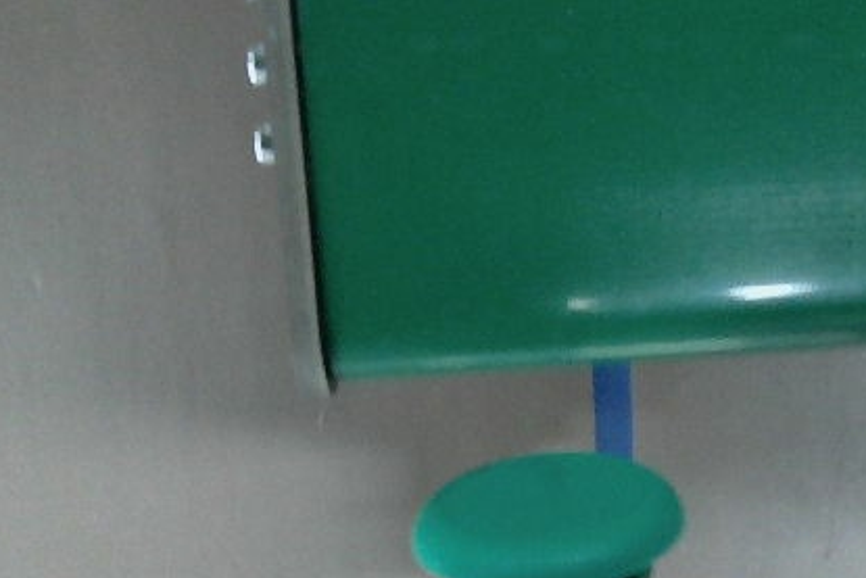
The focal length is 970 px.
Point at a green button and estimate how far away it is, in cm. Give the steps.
Location: (545, 524)
Endpoints: (416, 524), (681, 524)
Size in pixels = 681 - 416 = 265 px
Real size ≈ 4.2 cm
Distance = focal length * real size / size in pixels = 970 * 4.2 / 265 = 15.4 cm
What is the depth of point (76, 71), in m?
0.231
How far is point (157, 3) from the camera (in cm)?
23.0
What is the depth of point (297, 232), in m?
0.178
